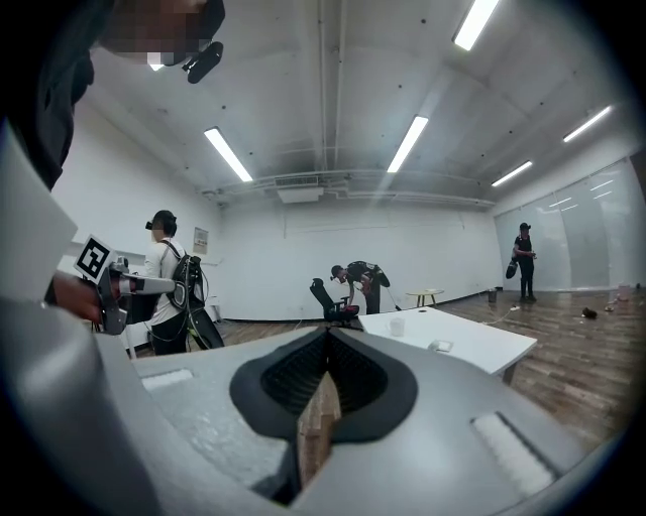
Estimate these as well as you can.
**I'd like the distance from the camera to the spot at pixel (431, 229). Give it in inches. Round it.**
Around 132 in

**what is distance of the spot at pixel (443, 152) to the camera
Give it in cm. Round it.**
Around 259 cm

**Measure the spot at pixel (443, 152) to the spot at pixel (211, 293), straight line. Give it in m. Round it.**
Around 6.08 m

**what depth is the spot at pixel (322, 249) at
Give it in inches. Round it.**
Around 129 in

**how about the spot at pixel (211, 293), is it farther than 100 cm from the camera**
Yep

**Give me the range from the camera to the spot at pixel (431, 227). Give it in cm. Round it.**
Around 335 cm

